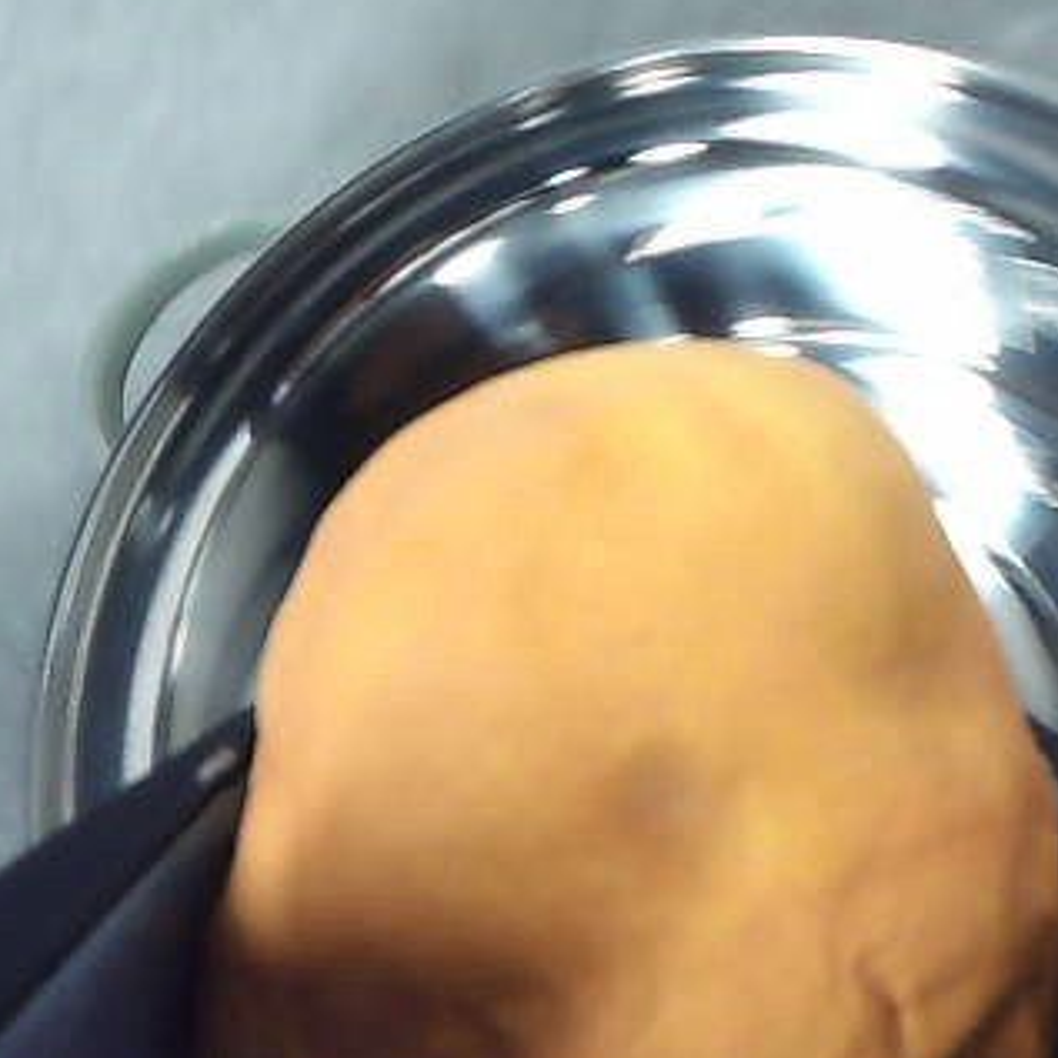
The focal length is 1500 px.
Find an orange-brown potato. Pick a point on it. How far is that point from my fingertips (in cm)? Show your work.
Where the fingertips would meet: at (629, 746), depth: about 13.4 cm
Orange-brown potato: at (652, 819), depth: about 8.8 cm
Forward = object depth - fingertip depth = 8.8 - 13.4 = -4.6 cm
Right of the fingertips: about 0.1 cm
Down from the fingertips: about -0.5 cm
Straight-line distance = sqrt(forward^2 + right^2 + down^2) = sqrt((-4.6)^2 + 0.1^2 + (-0.5)^2) = 4.6 cm
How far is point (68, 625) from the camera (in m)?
0.292
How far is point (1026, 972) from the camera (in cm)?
9.8
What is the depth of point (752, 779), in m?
0.089
